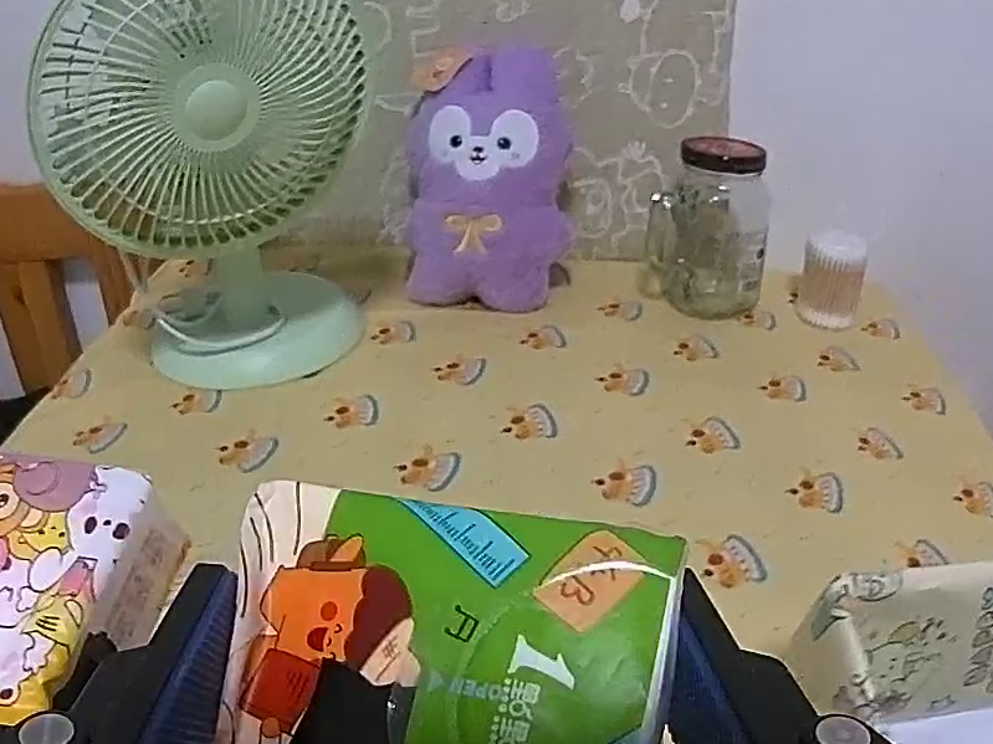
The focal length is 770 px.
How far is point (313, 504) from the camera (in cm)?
11.9
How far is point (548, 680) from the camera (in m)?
0.090
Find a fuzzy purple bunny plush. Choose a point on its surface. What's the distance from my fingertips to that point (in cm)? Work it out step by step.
Where the fingertips would meet: at (446, 599), depth ~ 12.9 cm
Fuzzy purple bunny plush: at (491, 133), depth ~ 59.3 cm
Forward = object depth - fingertip depth = 59.3 - 12.9 = 46.4 cm
Right of the fingertips ~ 4.0 cm
Down from the fingertips ~ -24.2 cm
Distance = sqrt(forward**2 + right**2 + down**2) = sqrt(46.4**2 + 4.0**2 + (-24.2)**2) = 52.5 cm
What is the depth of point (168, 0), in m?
0.372
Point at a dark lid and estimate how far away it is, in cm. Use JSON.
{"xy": [732, 155], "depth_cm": 54.2}
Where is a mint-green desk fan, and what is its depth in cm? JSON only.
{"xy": [200, 72], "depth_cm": 39.3}
